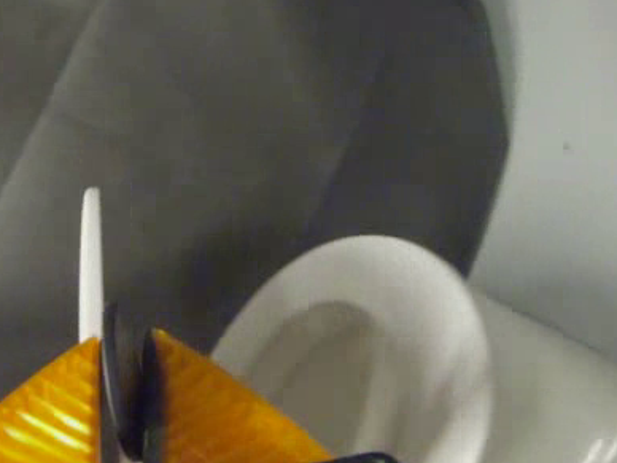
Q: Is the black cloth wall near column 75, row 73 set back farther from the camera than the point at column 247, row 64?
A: no
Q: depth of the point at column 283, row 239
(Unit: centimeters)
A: approx. 67.8 cm
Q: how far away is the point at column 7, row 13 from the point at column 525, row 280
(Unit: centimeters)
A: approx. 78.5 cm
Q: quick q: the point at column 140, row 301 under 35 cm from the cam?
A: no
